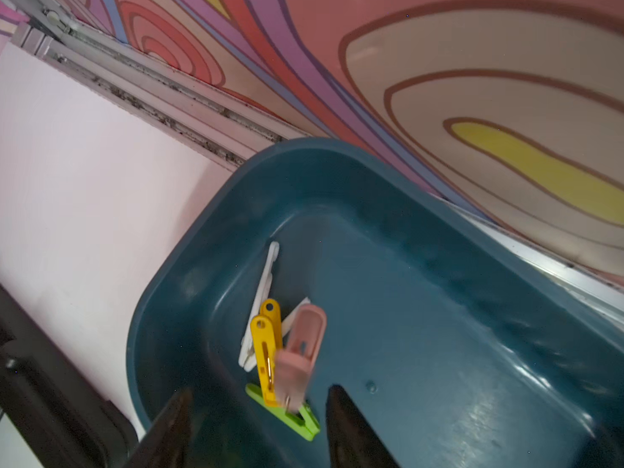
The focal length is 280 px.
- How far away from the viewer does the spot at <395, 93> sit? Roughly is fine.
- That's 144 mm.
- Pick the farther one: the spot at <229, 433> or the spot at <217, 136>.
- The farther one is the spot at <217, 136>.
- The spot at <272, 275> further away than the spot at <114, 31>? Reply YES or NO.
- NO
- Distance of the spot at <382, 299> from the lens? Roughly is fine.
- Close to 185 mm.
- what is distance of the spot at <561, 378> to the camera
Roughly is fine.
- About 168 mm.
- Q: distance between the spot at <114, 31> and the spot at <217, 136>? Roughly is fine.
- That's roughly 179 mm.
